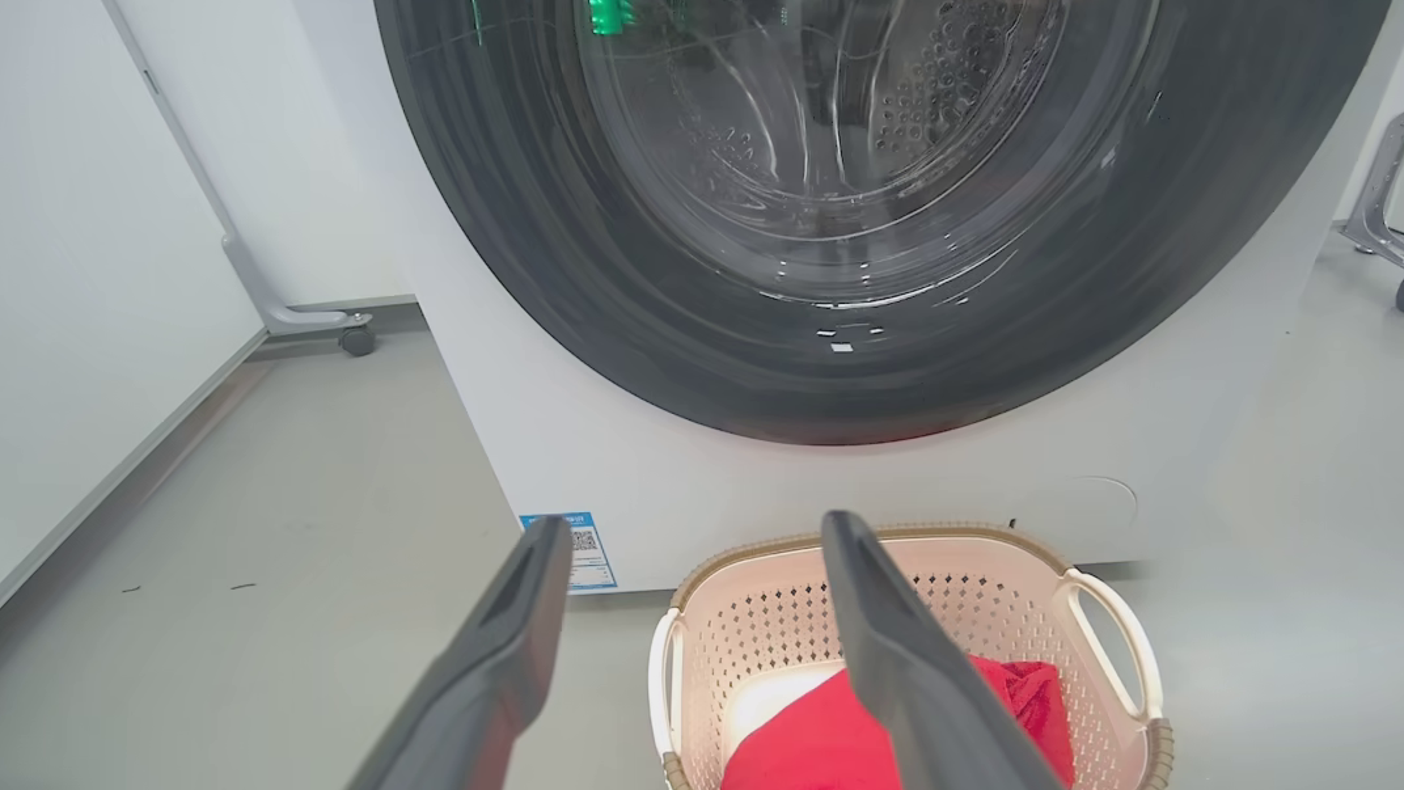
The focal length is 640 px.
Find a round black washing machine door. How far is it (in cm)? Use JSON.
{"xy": [871, 197], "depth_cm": 39.0}
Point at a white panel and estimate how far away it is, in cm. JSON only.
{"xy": [8, 290], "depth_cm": 63.7}
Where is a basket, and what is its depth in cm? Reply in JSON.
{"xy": [766, 616], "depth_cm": 48.9}
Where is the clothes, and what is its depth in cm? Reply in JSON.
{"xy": [806, 788], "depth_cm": 37.3}
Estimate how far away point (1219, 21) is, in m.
0.274
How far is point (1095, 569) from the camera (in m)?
0.559
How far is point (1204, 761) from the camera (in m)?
0.429
